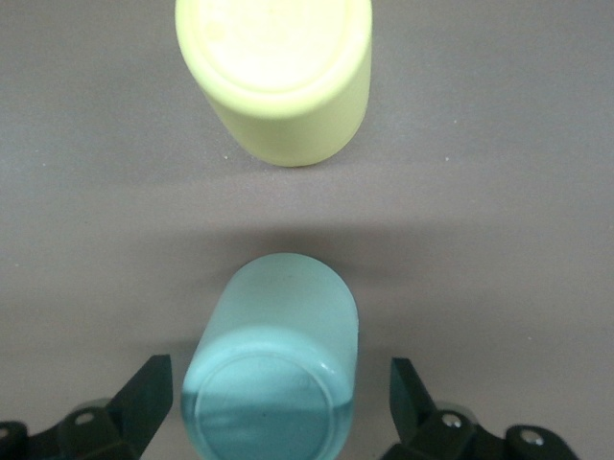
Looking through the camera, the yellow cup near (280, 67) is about 4.1 in away.
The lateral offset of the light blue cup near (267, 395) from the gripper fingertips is 0.1 in left.
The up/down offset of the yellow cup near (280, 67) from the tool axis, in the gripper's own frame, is 4.4 in up.
